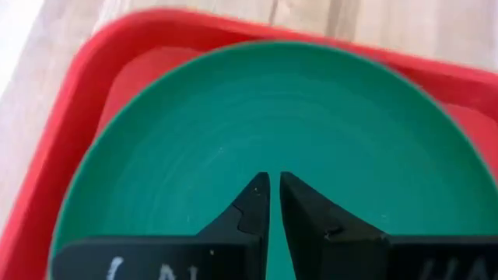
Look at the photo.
which way to nudge the arm for the red tray located at (54, 124), left or right Answer: left
In the wrist camera, up or down from the end effector centerline, how far is the red tray located at (54, 124)? Answer: up 1.2 centimetres
What lateral correction lines the TCP up with the green plate located at (194, 139)? Answer: left 4.6 centimetres
Distance from the jaw tips to the green plate located at (194, 139) along the approach axis? Answer: around 5.5 centimetres
how far do the fingers have to go forward to get to the red tray located at (54, 124) Answer: around 5.8 centimetres
